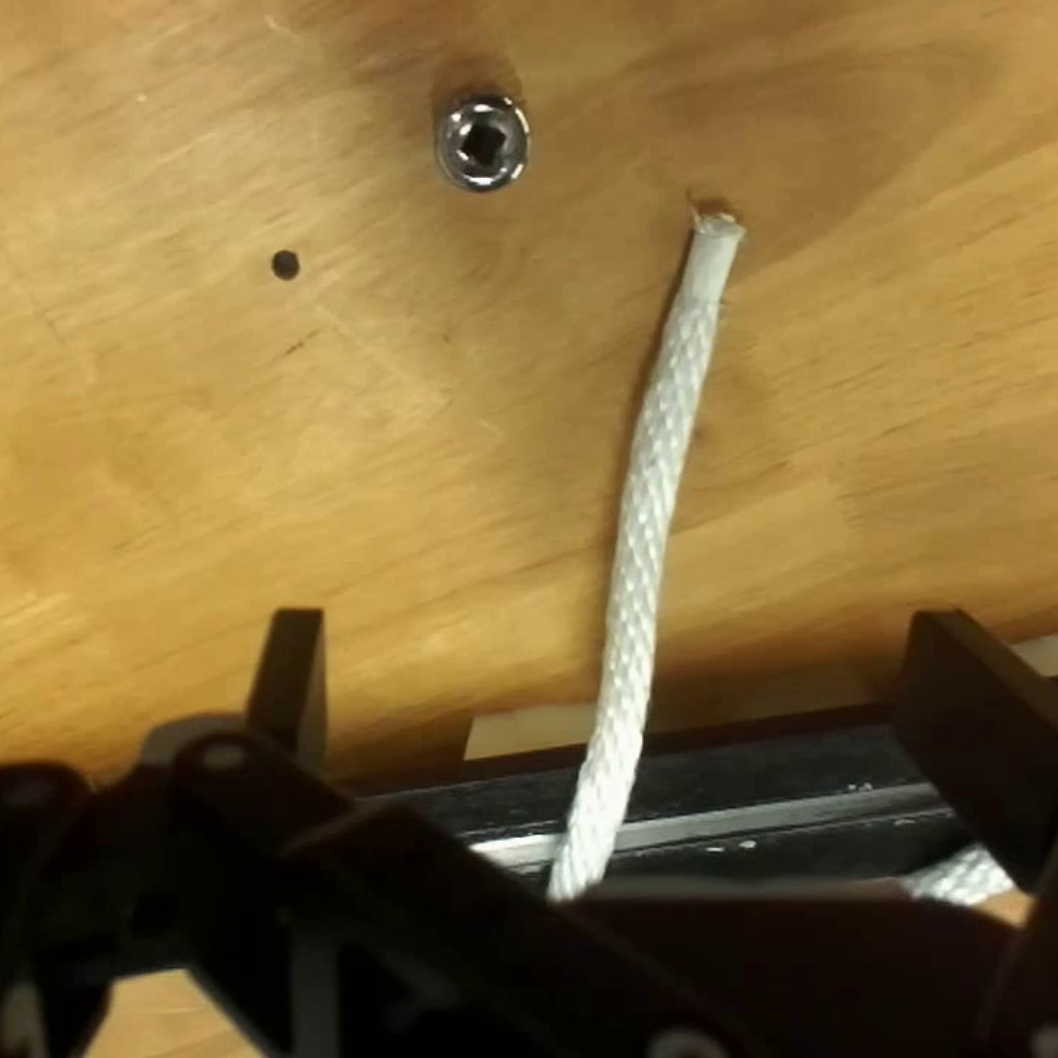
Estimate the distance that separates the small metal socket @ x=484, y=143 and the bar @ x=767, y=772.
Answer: 226 millimetres.
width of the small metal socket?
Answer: 26 millimetres.
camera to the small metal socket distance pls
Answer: 314 millimetres.
